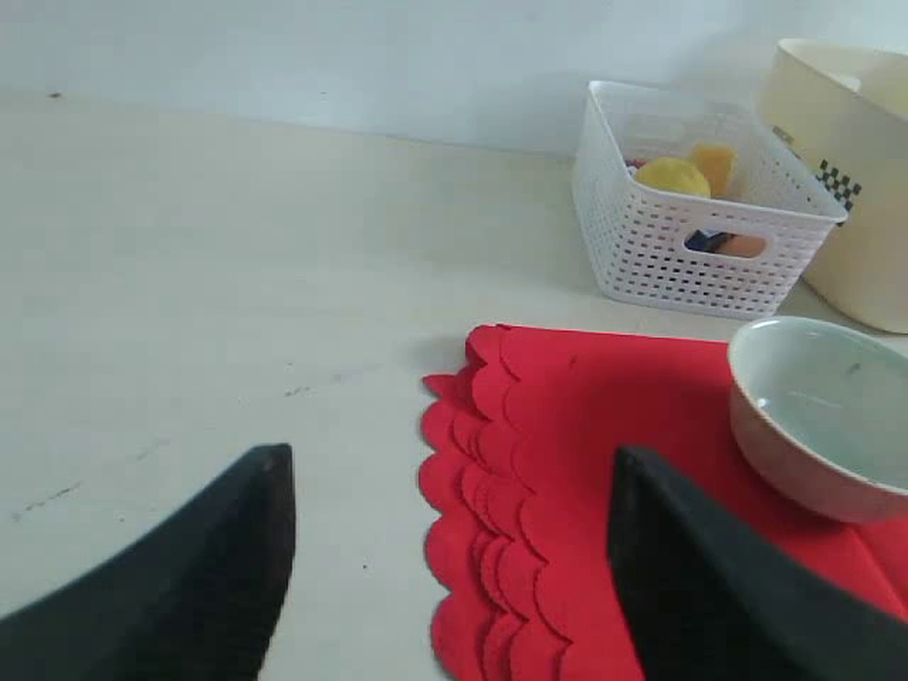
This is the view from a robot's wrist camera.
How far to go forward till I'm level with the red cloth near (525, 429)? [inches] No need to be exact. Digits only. 9
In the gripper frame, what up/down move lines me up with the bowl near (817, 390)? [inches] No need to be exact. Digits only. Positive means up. -4
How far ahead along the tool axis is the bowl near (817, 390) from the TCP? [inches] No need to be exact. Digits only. 10
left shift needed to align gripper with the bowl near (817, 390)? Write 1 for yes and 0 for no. 0
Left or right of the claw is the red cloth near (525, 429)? right
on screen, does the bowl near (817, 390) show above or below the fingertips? above
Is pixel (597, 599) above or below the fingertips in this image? below
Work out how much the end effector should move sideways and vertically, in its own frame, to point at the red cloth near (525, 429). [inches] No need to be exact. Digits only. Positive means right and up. 1, -5
